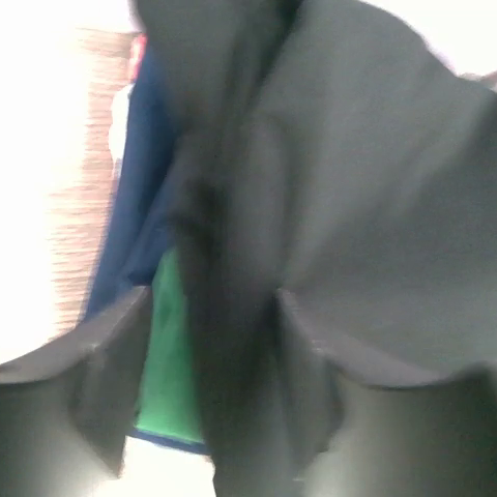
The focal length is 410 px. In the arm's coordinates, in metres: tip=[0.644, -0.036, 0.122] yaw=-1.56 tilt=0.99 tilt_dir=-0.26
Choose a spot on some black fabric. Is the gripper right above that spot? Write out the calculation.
Black fabric: at (359, 180)
Where the gripper would land: (198, 295)
Gap right in the picture ~ 0.074 m
Gap up in the picture ~ 0.052 m
Picture right, in the arm's axes = (cos(yaw), sin(yaw)) = (cos(-1.56), sin(-1.56)) = (0.011, -1.000)
Picture up, in the arm's axes = (-sin(yaw), cos(yaw)) = (1.000, 0.011)
Move = gap right * picture right + gap up * picture up = 0.074 * (0.011, -1.000) + 0.052 * (1.000, 0.011) = (0.053, -0.073) m
Target = tip + move = (0.644, -0.036) + (0.053, -0.073) = (0.697, -0.109) m
Distance to move = sqrt(0.053**2 + (-0.073)**2) = 0.090 m
Lined up (within 0.02 m)? 0.090 >= 0.02, so no
